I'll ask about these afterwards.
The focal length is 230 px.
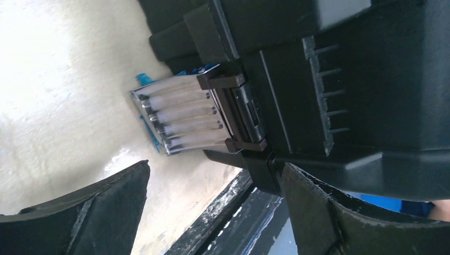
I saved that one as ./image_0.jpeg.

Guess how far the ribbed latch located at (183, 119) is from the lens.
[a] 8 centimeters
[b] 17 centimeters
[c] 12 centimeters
b
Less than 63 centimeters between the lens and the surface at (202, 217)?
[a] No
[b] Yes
b
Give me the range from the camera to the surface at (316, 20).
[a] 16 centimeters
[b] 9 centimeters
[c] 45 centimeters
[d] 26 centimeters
b
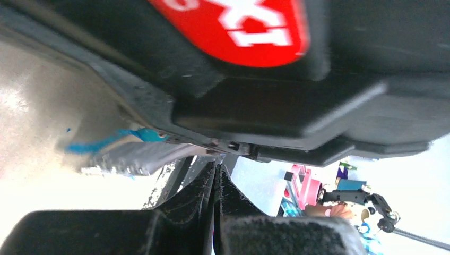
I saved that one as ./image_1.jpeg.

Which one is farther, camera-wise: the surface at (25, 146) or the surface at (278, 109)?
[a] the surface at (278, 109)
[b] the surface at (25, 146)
b
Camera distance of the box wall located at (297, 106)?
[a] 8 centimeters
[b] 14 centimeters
a
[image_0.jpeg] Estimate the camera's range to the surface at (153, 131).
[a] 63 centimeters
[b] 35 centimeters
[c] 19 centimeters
c
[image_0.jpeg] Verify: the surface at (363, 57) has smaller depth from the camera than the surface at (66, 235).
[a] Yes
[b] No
b
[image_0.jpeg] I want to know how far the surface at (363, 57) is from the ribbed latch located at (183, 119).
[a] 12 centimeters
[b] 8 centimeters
a
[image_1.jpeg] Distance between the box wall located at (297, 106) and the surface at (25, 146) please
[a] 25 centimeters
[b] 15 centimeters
b
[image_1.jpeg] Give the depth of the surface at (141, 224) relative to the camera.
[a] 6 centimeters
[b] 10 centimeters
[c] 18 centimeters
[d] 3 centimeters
d
